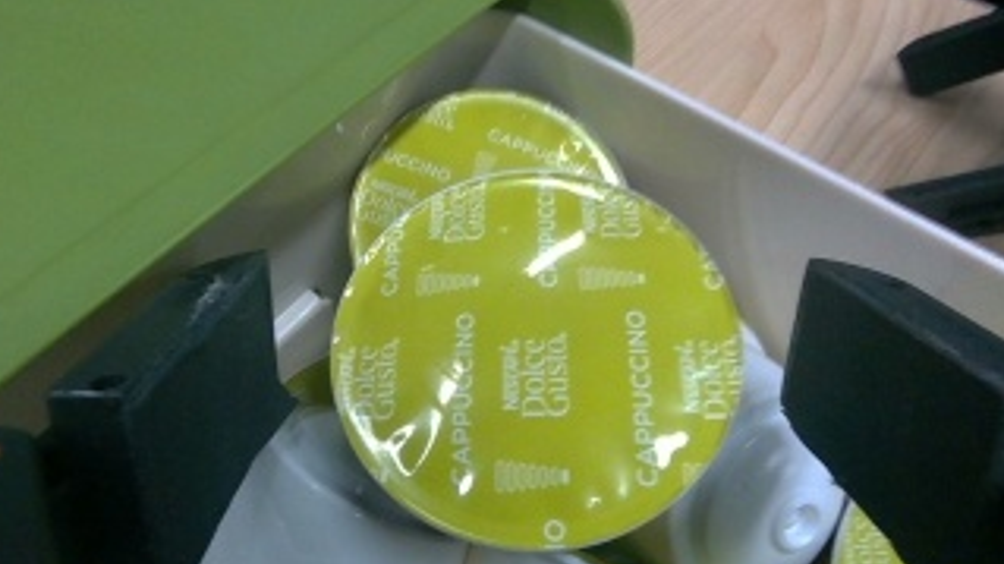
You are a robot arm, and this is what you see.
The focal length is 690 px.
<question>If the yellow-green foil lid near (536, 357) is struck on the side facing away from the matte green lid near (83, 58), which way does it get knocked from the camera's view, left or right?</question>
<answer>left</answer>
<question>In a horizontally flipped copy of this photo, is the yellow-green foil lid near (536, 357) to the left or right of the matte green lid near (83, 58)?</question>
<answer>left</answer>
